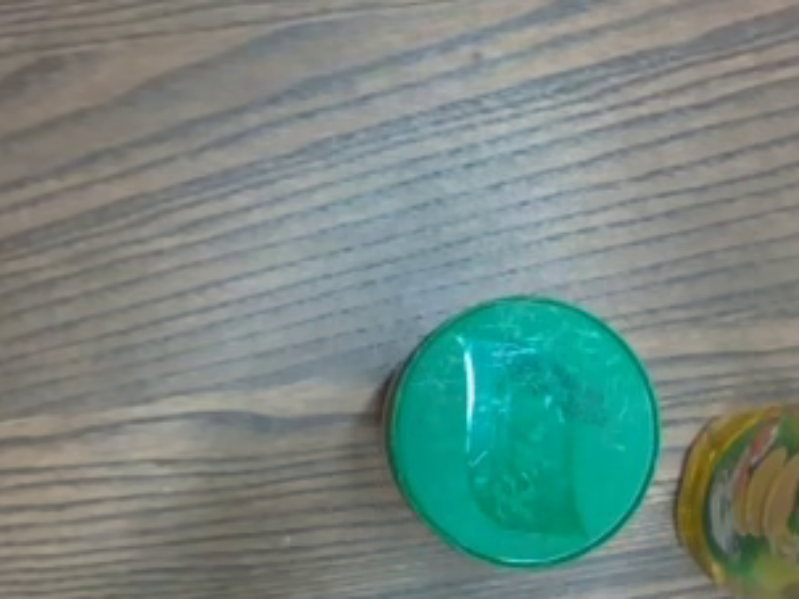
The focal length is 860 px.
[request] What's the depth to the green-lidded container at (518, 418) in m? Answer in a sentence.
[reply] The range from the camera to the green-lidded container at (518, 418) is 0.205 metres.
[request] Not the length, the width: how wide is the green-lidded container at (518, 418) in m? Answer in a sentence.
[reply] Side to side, the width of the green-lidded container at (518, 418) is about 0.064 metres.
